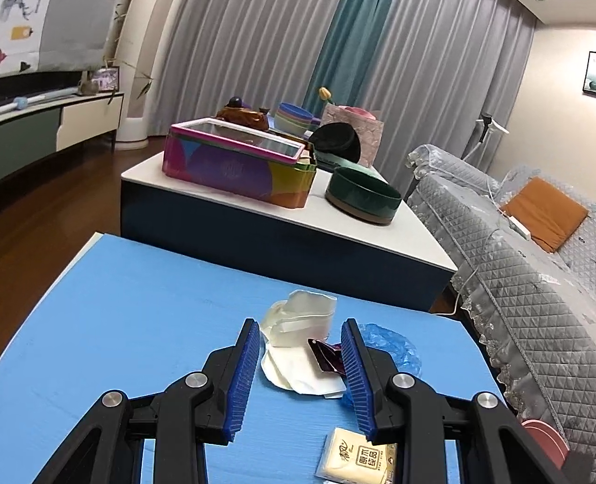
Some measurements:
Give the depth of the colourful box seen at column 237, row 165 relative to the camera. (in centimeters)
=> approximately 41.0 centimeters
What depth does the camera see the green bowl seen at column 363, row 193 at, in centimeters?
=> approximately 48.3 centimeters
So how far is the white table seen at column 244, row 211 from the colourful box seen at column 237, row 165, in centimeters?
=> approximately 7.1 centimeters
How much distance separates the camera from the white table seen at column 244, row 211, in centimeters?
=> approximately 40.9 centimeters
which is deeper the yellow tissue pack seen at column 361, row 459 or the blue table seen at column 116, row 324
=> the blue table
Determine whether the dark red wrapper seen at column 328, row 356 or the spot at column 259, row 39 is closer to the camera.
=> the dark red wrapper seen at column 328, row 356
